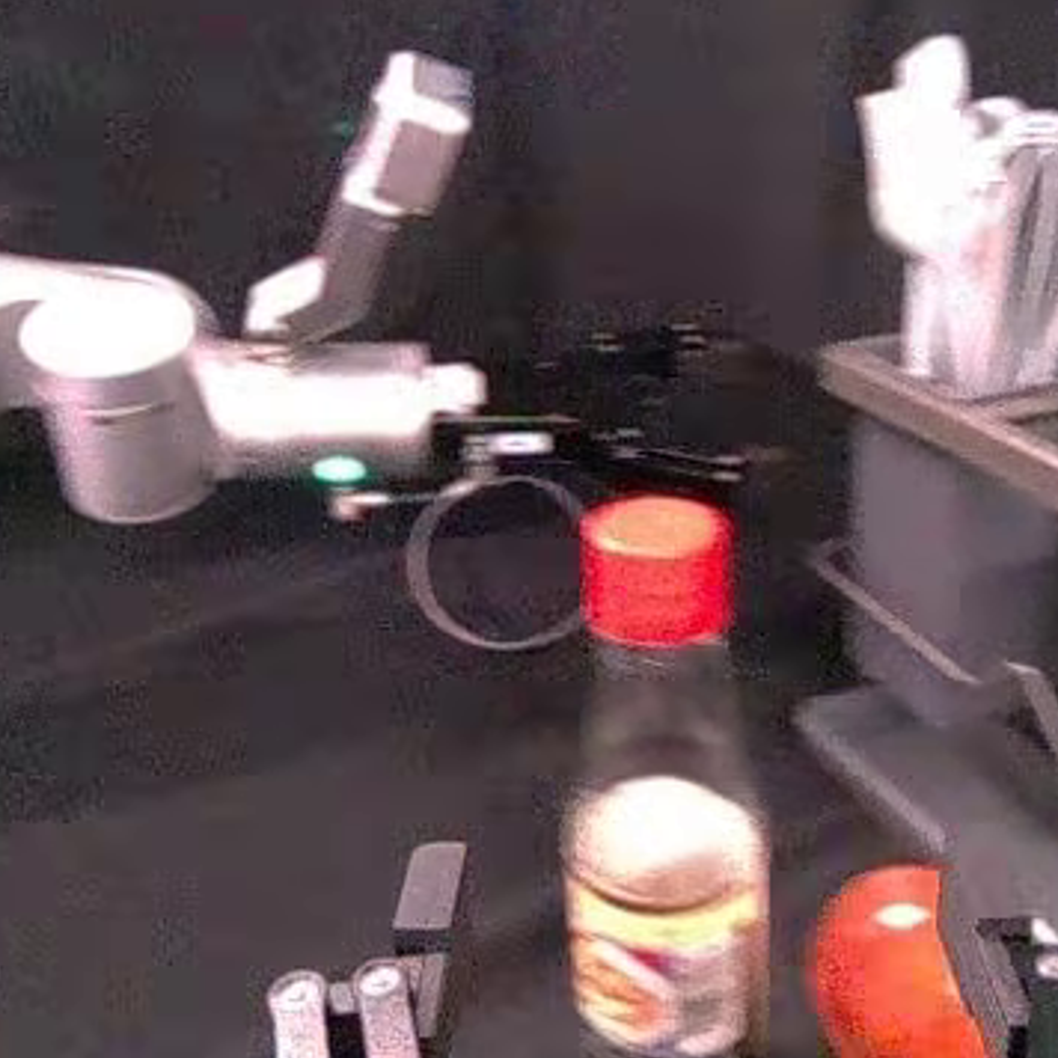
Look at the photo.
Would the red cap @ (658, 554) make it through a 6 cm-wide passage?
Yes.

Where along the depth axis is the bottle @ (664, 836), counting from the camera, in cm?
25.4

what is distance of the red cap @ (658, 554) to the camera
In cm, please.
24.3

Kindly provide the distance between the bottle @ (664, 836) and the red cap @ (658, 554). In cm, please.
6.4

